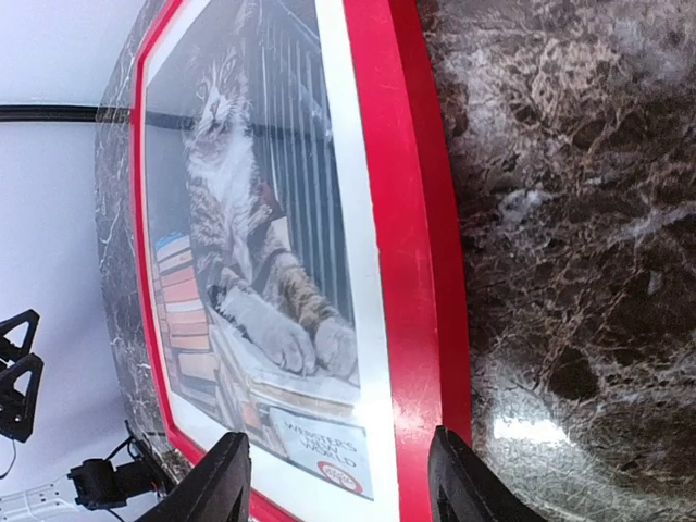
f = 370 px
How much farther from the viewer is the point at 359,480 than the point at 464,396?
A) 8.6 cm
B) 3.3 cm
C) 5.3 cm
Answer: B
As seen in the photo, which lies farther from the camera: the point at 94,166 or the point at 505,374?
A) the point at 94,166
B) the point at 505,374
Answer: A
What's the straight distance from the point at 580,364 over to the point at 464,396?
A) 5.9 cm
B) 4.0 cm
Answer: B
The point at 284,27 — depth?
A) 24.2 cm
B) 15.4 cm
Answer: B
